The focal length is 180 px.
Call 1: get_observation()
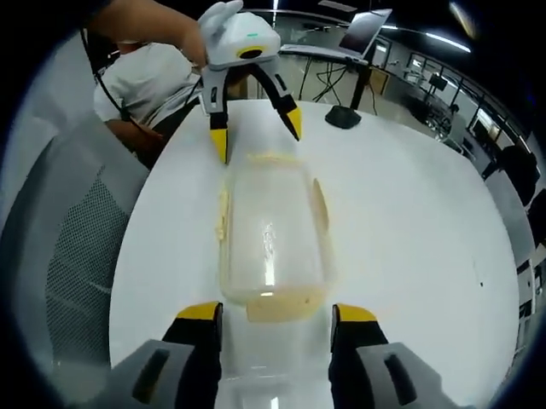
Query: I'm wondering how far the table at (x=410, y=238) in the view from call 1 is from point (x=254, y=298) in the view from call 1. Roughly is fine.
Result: Around 21 cm
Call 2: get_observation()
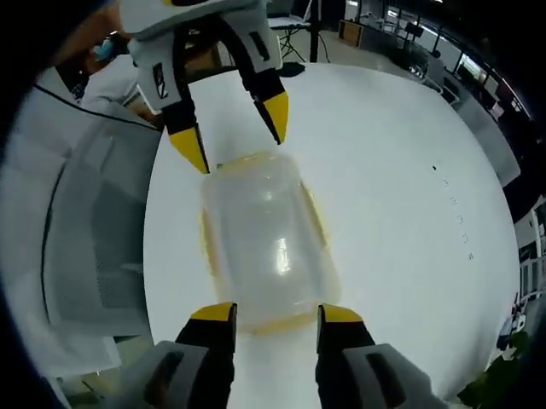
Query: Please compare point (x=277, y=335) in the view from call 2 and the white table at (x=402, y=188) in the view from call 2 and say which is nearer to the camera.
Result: Point (x=277, y=335) in the view from call 2
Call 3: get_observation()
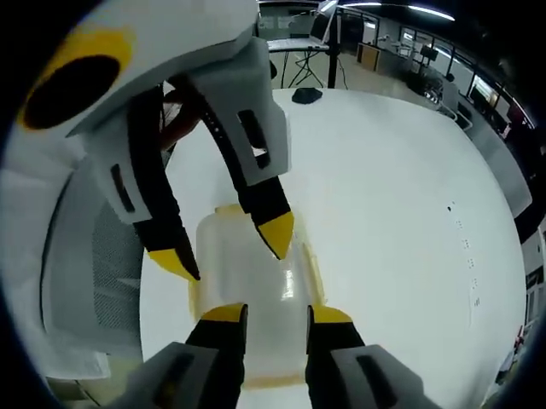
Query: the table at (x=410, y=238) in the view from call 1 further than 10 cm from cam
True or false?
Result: True
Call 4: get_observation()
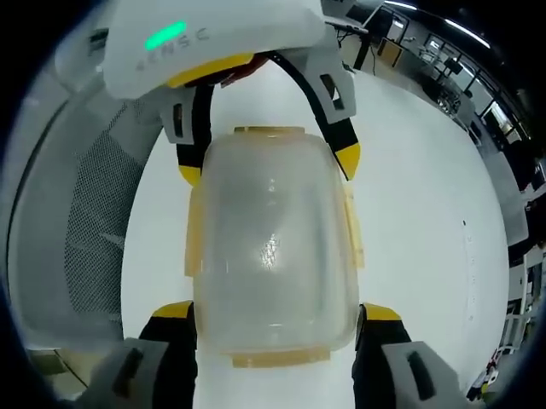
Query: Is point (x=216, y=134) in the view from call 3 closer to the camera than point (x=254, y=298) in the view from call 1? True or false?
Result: True
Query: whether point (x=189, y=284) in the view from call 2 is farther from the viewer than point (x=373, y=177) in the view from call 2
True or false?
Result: False
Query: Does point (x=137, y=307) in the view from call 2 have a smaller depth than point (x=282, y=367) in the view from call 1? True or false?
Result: False
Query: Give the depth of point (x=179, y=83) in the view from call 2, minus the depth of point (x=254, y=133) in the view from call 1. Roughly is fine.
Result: -20 cm
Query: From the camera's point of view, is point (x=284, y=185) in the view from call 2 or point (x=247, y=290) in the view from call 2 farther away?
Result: Point (x=284, y=185) in the view from call 2
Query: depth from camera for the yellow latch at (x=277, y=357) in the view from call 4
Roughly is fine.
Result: Around 9 cm
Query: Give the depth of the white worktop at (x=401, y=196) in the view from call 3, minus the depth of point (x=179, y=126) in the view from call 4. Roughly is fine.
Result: 15 cm
